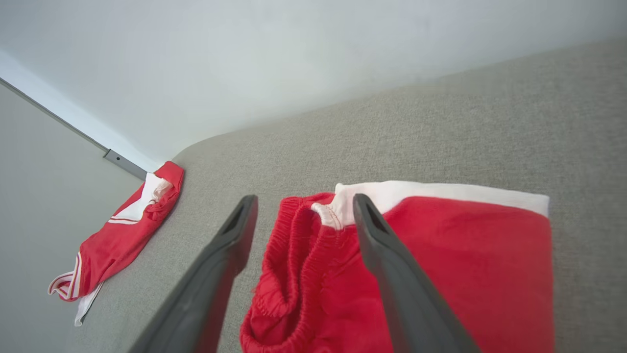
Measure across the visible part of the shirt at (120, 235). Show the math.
Real size ≈ 29.0 cm
Edges: (67, 301), (178, 165)
Apparent size = √((178 - 67)² + (301 - 165)²) = 176 px
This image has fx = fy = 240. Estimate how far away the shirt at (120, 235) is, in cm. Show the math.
Depth = focal length · real size / apparent size = 240 · 29.0 / 176 = 39.5 cm
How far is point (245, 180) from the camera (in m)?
0.312
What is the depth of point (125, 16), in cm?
46.5
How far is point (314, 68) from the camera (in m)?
0.438
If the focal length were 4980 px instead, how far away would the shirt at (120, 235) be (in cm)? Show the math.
Depth = focal length · real size / apparent size = 4980 · 29.0 / 176 = 820.6 cm
